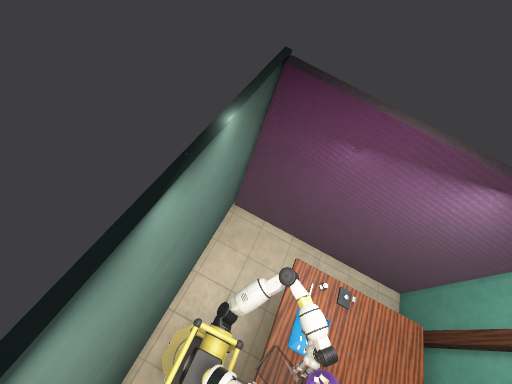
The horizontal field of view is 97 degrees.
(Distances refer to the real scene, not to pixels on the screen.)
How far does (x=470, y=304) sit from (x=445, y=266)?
0.39 metres

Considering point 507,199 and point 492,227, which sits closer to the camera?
point 507,199

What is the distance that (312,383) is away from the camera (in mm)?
1704

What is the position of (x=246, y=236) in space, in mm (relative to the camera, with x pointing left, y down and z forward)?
(127, 594, 3007)

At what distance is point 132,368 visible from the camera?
2.06 metres

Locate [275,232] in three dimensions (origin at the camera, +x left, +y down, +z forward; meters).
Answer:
(-0.273, 0.566, 3.147)

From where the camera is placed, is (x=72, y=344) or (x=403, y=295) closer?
(x=72, y=344)

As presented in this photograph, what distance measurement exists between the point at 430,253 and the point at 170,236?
254.2cm

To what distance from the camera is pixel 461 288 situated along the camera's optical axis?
239.0 cm

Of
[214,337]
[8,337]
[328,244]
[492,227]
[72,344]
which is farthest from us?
[328,244]

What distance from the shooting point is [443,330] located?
224.7cm

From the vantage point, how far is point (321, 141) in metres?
1.88

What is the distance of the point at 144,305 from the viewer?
1.36 m

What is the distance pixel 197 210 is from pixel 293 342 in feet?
4.43

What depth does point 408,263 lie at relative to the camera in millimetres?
2571

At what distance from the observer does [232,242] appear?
2915mm

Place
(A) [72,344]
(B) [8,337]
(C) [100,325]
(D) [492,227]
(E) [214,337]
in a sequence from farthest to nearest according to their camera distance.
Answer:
(D) [492,227] > (E) [214,337] > (C) [100,325] > (A) [72,344] > (B) [8,337]

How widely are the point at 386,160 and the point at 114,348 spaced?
2.16m

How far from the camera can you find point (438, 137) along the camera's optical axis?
152.7cm

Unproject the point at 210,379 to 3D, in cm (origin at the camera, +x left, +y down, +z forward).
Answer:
(22.3, 92.1, 110.5)

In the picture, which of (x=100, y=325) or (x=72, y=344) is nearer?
(x=72, y=344)

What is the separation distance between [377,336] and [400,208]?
116.5 cm

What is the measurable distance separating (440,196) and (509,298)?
117.6 cm
